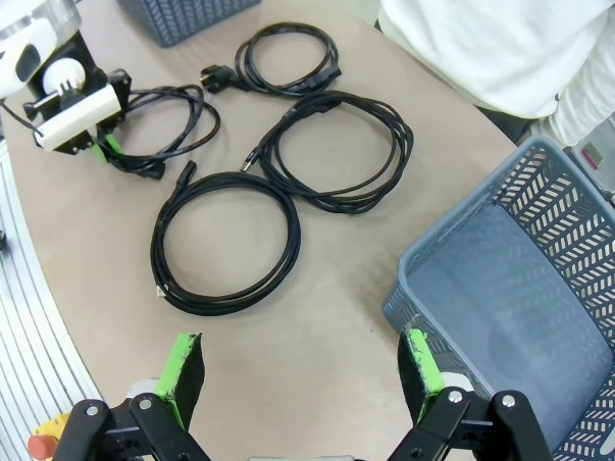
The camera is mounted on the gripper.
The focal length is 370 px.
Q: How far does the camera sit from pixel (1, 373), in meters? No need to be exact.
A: From where the picture was taken, pixel (1, 373) is about 0.46 meters away.
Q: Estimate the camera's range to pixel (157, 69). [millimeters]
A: From where the picture was taken, pixel (157, 69) is about 499 millimeters away.
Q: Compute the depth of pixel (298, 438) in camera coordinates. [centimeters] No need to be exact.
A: The range from the camera to pixel (298, 438) is 32 centimeters.
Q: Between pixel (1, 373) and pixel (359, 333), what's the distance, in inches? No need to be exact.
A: The distance of pixel (1, 373) from pixel (359, 333) is about 25 inches.
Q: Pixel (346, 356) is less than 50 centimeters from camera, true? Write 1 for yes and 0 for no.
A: 1
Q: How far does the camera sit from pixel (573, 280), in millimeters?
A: Measured from the camera, pixel (573, 280) is 360 millimeters away.
